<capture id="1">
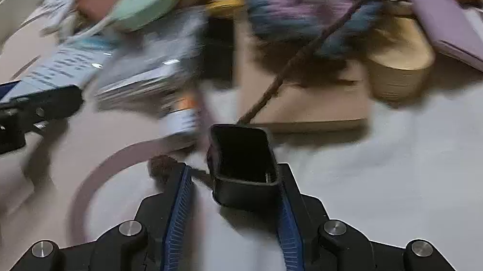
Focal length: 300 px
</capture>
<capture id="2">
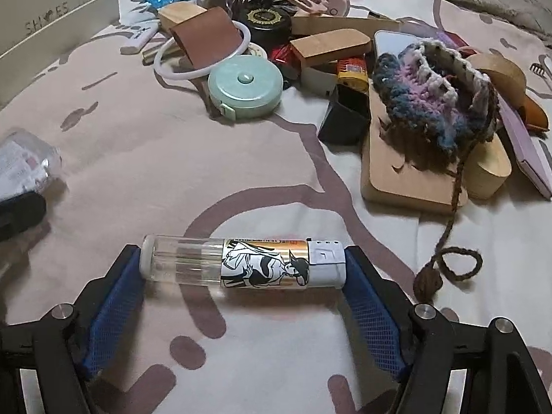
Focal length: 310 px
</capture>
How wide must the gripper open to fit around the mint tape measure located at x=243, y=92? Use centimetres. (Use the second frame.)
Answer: 5.0 cm or so.
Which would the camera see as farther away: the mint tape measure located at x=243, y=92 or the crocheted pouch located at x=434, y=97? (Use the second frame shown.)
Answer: The mint tape measure is deeper.
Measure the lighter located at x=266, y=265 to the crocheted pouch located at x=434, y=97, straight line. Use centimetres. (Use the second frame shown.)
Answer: Roughly 12.2 cm.
